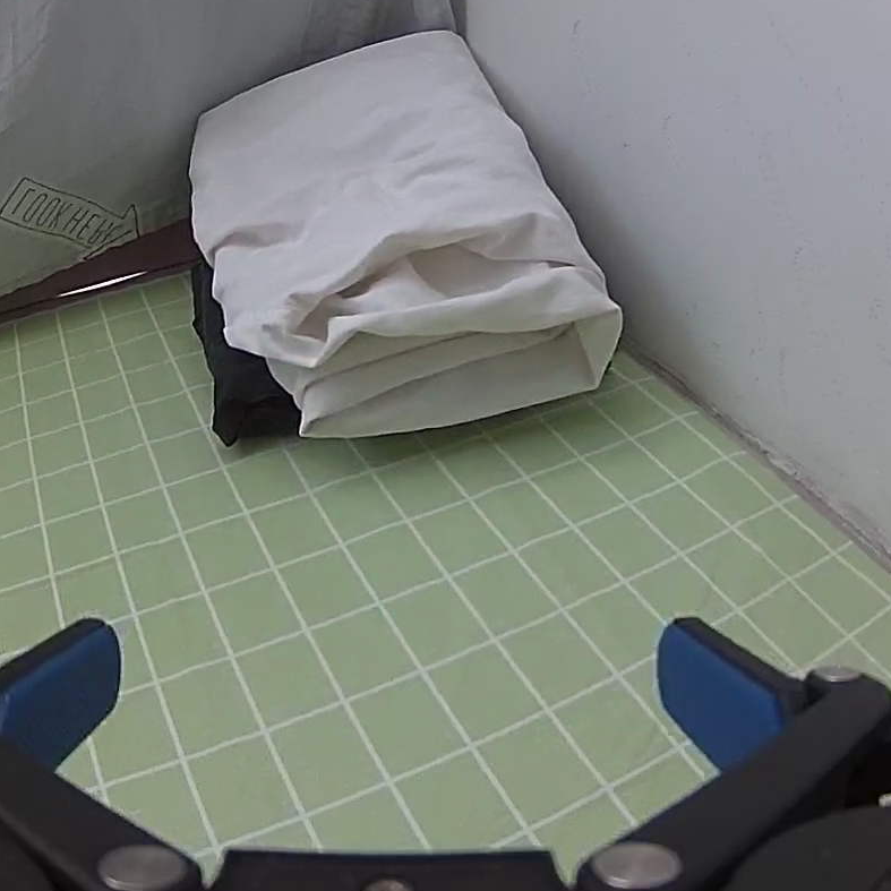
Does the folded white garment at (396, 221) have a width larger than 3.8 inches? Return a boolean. true
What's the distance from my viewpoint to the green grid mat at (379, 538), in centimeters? 45.2 centimeters
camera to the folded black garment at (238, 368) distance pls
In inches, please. 19.9 inches
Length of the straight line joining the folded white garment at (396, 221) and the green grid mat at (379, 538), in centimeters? 18.1 centimeters
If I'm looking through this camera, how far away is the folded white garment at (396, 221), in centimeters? 48.2 centimeters
